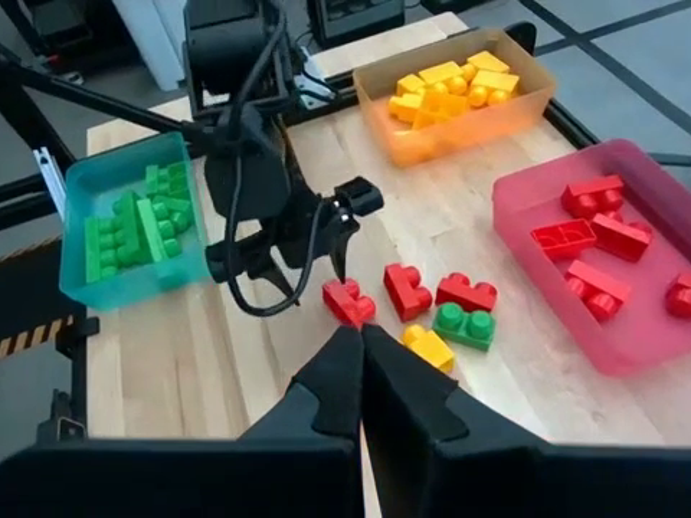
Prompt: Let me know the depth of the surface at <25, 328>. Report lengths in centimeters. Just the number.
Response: 162.9

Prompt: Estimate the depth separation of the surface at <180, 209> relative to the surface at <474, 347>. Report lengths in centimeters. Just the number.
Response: 13.4

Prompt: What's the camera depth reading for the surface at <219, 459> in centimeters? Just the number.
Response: 3.4

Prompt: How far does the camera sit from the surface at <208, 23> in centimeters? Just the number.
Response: 35.2

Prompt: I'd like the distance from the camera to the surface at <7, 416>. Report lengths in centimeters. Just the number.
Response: 144.1

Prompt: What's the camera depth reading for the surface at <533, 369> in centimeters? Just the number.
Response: 50.0

